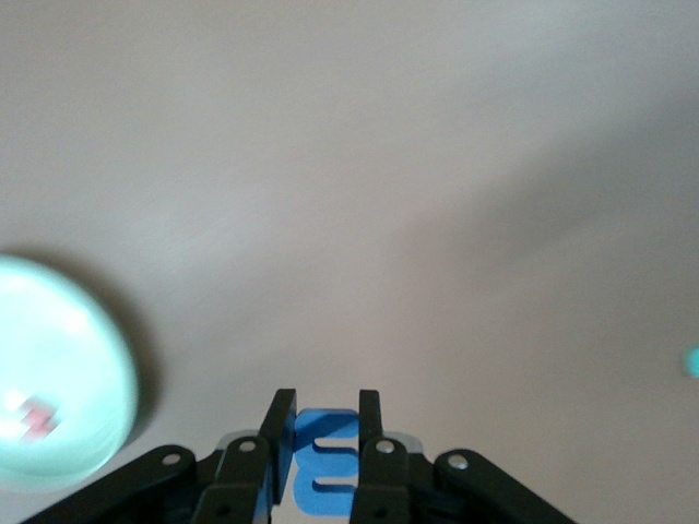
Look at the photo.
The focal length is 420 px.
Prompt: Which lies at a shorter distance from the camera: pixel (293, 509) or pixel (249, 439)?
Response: pixel (249, 439)

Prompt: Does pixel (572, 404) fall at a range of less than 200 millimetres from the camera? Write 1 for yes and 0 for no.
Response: 0

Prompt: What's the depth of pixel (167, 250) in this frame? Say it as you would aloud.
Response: three hundred twenty-four millimetres

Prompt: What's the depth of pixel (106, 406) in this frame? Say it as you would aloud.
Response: three hundred fifty-seven millimetres

